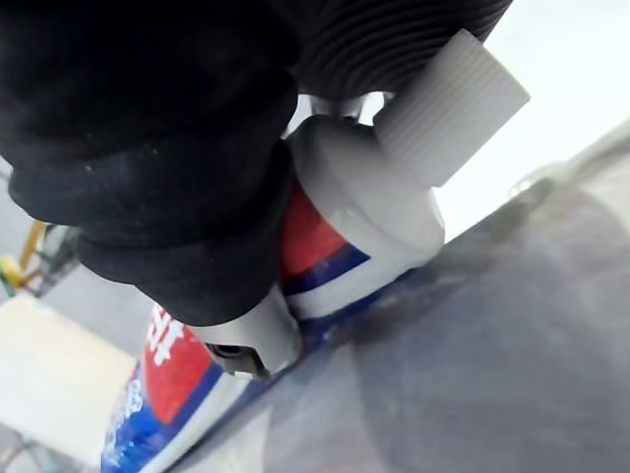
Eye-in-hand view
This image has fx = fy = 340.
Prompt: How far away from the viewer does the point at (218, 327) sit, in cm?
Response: 8.0 centimetres

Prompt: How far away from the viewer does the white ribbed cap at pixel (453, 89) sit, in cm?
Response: 6.8 centimetres

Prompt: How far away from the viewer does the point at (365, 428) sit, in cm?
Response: 8.9 centimetres

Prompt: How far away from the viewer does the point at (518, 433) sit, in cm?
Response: 6.6 centimetres

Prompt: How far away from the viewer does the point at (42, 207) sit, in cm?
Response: 5.6 centimetres

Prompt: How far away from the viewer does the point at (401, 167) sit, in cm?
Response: 7.7 centimetres

